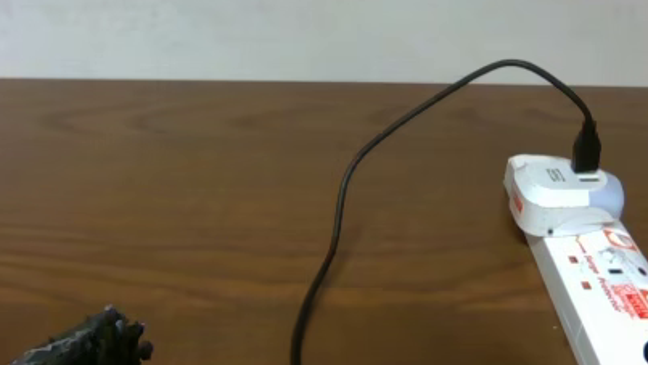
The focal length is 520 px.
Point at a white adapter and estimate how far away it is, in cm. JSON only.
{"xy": [605, 288], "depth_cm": 29.6}
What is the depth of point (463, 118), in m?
0.537
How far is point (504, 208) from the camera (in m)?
0.404
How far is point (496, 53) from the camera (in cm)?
60.3
